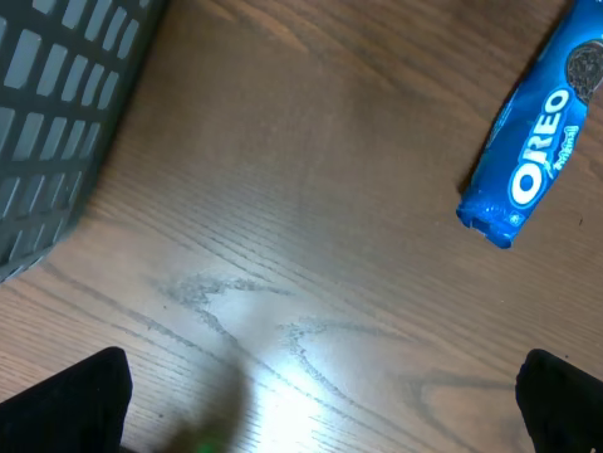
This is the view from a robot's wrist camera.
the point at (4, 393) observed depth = 366 mm
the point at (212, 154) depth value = 330 mm
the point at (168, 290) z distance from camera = 346 mm
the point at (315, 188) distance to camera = 329 mm
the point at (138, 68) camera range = 324 mm
